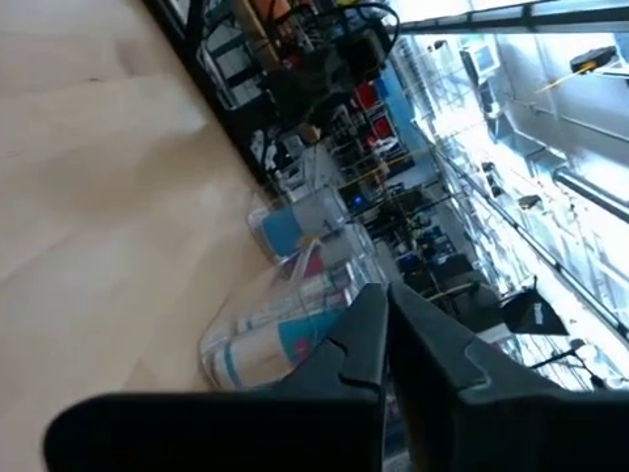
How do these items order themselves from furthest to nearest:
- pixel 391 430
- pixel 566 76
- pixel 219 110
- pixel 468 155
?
pixel 468 155 → pixel 566 76 → pixel 219 110 → pixel 391 430

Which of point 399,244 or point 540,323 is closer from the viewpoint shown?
point 540,323

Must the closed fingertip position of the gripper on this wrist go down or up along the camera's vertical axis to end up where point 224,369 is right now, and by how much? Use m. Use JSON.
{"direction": "down", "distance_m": 0.090}

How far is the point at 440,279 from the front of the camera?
3.901 metres

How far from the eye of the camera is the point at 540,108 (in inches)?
156.32

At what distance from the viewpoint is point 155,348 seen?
0.315 metres

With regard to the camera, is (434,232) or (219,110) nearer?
(219,110)

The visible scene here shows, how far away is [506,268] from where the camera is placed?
4.408 meters

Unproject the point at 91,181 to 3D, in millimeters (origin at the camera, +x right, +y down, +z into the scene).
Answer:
(-172, -42, 337)

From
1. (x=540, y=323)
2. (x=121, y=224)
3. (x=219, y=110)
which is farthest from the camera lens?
(x=540, y=323)

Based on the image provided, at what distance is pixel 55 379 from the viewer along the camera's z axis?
0.765 ft

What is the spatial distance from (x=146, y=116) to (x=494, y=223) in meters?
4.456

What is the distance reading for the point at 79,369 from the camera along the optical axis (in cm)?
24.9

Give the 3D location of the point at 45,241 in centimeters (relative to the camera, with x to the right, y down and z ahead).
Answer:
(-16.5, 0.4, 27.0)

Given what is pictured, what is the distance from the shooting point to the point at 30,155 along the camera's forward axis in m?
0.292

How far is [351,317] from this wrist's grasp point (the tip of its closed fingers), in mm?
26

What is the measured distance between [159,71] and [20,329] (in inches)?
17.28

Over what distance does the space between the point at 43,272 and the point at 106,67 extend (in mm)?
272

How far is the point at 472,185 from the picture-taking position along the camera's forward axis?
4.439 metres

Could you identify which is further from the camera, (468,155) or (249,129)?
(468,155)

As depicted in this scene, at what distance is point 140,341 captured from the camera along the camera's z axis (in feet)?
0.999

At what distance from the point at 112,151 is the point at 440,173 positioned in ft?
14.486

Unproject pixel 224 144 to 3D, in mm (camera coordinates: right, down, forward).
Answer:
(-140, -143, 677)

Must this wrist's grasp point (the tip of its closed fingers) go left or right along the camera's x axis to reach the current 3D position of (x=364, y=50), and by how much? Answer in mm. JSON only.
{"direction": "right", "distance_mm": 50}

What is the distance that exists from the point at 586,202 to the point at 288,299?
169.99 inches

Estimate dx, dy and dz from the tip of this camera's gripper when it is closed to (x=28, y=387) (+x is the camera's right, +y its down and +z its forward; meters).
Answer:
(-0.158, 0.057, 0.109)

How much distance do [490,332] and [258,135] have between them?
3152 millimetres
